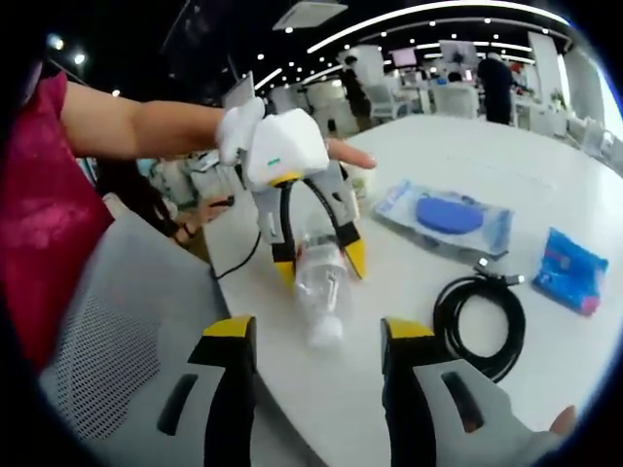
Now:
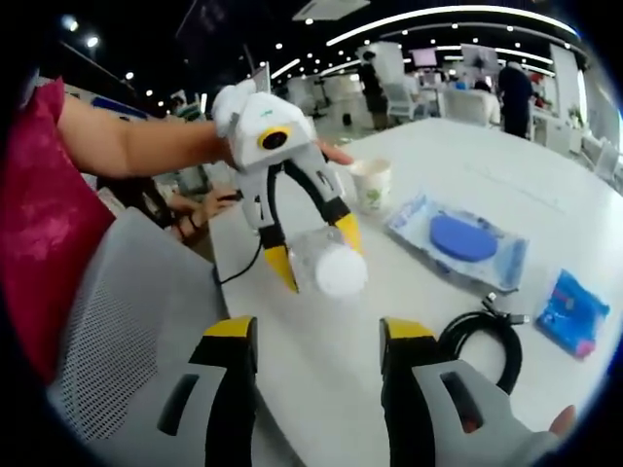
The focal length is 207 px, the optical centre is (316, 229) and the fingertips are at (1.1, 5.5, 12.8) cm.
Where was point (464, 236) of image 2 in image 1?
[450, 213]
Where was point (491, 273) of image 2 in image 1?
[479, 241]
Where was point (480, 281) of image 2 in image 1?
[469, 249]
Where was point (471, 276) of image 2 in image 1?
[460, 246]
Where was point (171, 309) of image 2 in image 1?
[171, 308]
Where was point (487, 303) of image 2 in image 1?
[479, 268]
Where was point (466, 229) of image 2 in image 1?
[451, 206]
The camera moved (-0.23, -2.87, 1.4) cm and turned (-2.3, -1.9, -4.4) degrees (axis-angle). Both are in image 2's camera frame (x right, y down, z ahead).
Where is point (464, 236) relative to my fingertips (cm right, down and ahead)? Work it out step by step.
Same point in image 1: (450, 213)
Lens distortion: too large to triangulate
Estimated depth ≈ 23.0 cm
Right of the camera ≈ 20.3 cm
Down from the camera ≈ 1.0 cm
Offset = (right, down, depth) - fingertips = (20.3, 1.0, 23.0) - (1.1, 5.5, 12.8) = (19.2, -4.5, 10.2) cm
Would closing now pinch that exact spot? no
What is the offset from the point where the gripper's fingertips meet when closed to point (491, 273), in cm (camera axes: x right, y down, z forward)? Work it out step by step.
Same point in image 1: (479, 241)
Lens distortion: too large to triangulate
Estimated depth ≈ 17.3 cm
Right of the camera ≈ 20.4 cm
Down from the camera ≈ 5.2 cm
Offset = (right, down, depth) - fingertips = (20.4, 5.2, 17.3) - (1.1, 5.5, 12.8) = (19.3, -0.3, 4.5) cm
Would closing now pinch that exact spot? no
